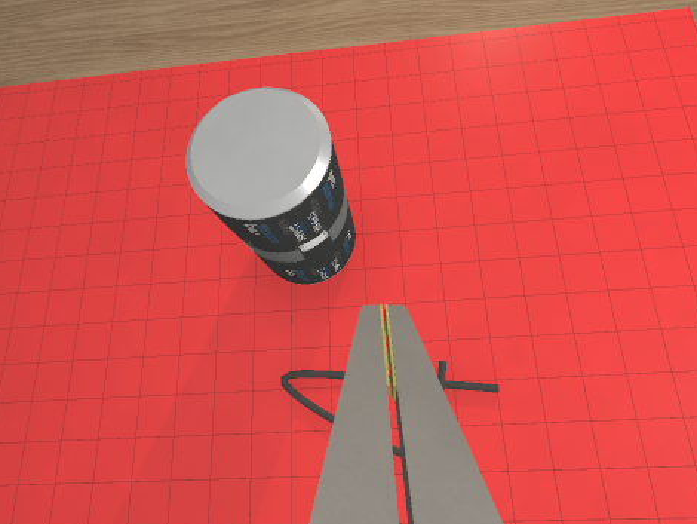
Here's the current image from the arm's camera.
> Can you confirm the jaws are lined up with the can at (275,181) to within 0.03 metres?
No
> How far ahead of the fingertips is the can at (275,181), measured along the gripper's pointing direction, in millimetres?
61 millimetres
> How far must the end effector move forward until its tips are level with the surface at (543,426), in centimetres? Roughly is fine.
6 centimetres
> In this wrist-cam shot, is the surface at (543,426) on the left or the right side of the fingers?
Right
